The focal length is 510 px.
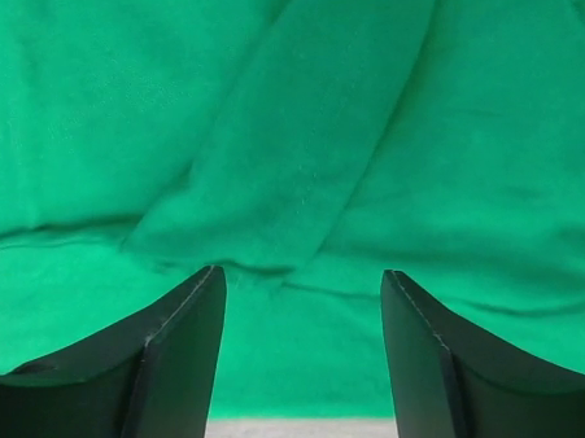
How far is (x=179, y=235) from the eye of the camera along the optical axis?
8.52 inches

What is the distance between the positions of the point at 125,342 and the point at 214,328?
0.047 metres

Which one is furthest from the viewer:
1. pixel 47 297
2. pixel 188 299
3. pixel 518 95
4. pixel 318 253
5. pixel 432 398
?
pixel 47 297

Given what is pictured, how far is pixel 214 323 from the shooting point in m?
0.136

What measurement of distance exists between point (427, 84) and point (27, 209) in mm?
185

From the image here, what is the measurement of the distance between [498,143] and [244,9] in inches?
3.64

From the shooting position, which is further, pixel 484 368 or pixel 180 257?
pixel 180 257

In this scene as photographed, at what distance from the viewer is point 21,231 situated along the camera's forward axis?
243mm

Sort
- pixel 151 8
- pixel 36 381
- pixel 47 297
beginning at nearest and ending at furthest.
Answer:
1. pixel 36 381
2. pixel 151 8
3. pixel 47 297

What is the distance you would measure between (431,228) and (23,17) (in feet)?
0.552

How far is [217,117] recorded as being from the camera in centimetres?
18.5

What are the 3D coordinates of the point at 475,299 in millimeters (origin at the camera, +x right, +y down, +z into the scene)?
(69, 31, 190)

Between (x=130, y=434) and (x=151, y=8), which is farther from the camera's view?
(x=151, y=8)

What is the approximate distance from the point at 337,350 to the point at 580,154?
0.125m

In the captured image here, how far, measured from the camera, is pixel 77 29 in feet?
0.607

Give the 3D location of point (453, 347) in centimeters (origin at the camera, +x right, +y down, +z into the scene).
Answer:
(2.8, 2.3, 8.8)

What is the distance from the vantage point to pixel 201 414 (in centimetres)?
12.2

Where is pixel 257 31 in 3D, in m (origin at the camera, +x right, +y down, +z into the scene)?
(-0.011, -0.061, 0.166)

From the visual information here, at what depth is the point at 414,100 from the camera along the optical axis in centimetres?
16.2

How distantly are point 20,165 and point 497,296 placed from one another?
205 mm

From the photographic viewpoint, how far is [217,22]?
0.169 m

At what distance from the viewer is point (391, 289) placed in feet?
0.431

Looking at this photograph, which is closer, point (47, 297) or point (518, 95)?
point (518, 95)
